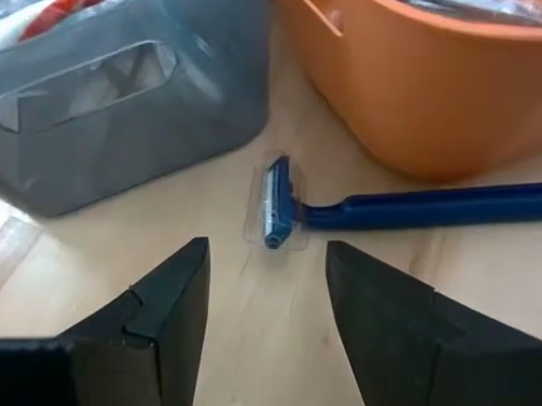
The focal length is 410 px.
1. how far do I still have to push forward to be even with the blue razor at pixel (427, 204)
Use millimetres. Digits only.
33
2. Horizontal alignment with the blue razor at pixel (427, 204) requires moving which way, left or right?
right
